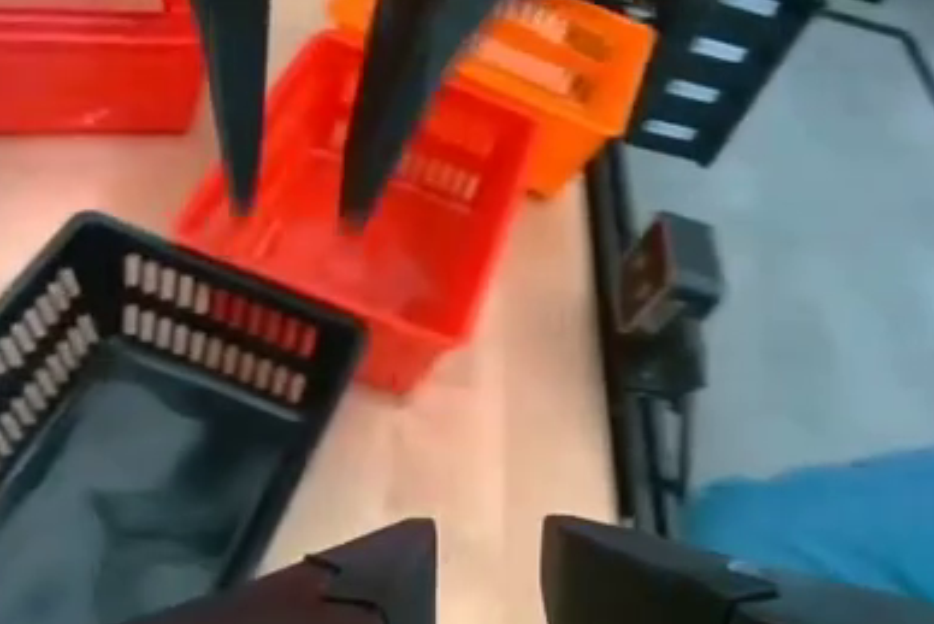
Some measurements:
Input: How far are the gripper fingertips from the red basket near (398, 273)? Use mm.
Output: About 298 millimetres.
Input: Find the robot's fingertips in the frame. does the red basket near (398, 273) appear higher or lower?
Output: Higher.
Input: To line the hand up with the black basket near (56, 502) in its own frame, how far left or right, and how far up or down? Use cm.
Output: 13.8 centimetres left; 6.5 centimetres down.
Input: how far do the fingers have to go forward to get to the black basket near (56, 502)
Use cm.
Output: About 15.7 centimetres.
